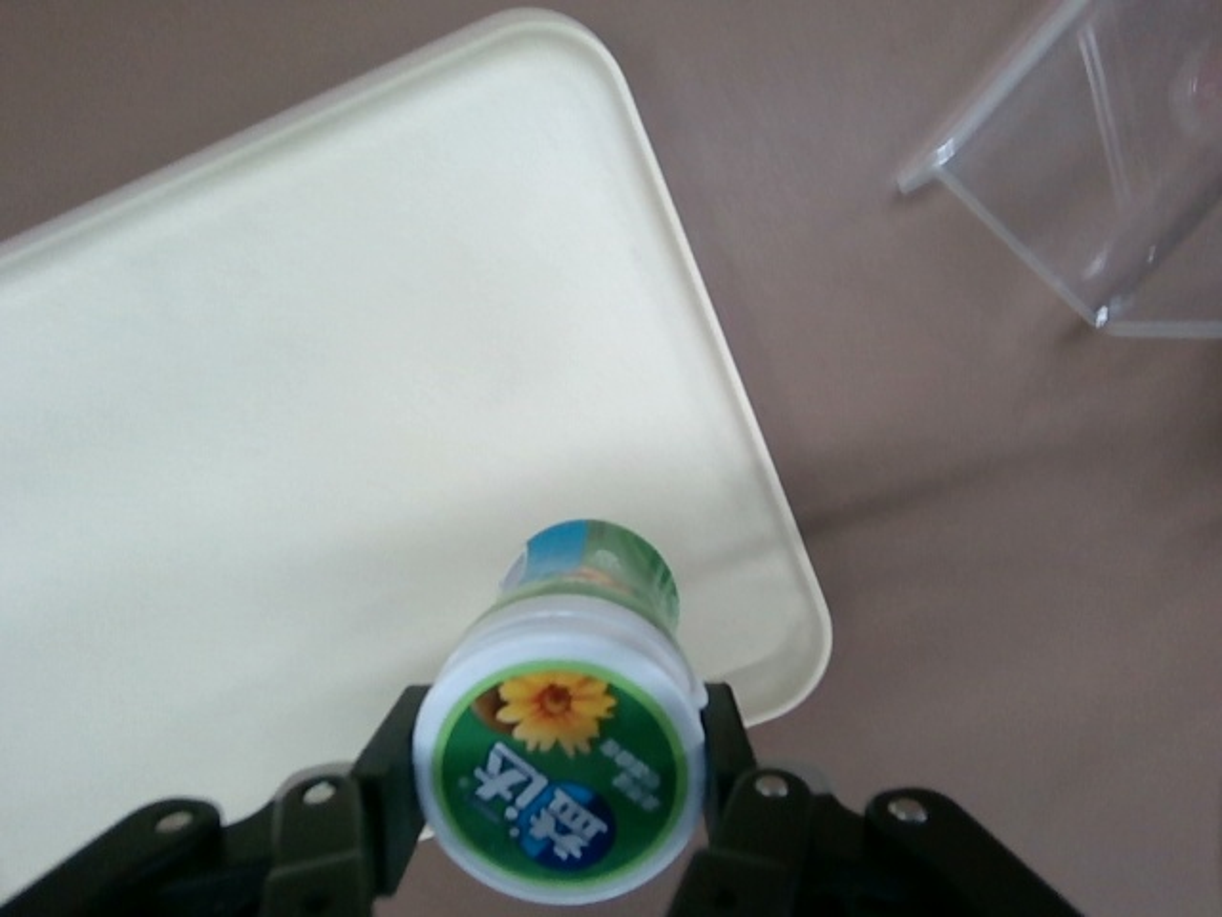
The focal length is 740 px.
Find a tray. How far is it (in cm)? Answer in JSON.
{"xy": [289, 440], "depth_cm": 27.7}
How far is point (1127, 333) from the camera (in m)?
0.259
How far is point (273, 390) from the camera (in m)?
0.274
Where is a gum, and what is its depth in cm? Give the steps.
Pixel: (560, 761)
Endpoints: (419, 717), (704, 708)
Size in pixels = sqrt((704 - 419)**2 + (717 - 708)**2) = 285 px
Real size ~ 5.1 cm
Depth = focal length * real size / size in pixels = 740 * 5.1 / 285 = 13.2 cm
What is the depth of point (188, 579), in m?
0.286
